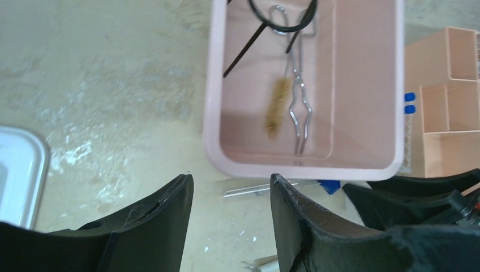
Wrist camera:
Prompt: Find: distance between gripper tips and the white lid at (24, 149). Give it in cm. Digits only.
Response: 27.5

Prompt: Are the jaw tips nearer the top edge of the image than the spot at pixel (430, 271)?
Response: yes

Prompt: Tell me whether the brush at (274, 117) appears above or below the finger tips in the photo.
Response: above

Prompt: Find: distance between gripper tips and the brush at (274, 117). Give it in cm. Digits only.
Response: 23.6

